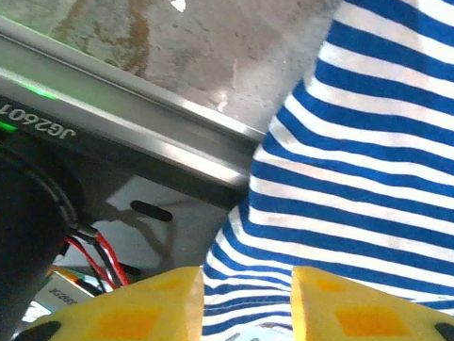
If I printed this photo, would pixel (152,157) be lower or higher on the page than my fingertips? higher
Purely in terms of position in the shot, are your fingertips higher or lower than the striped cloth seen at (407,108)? lower
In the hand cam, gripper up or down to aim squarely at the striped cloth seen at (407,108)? up
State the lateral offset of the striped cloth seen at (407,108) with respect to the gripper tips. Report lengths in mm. 47 mm right
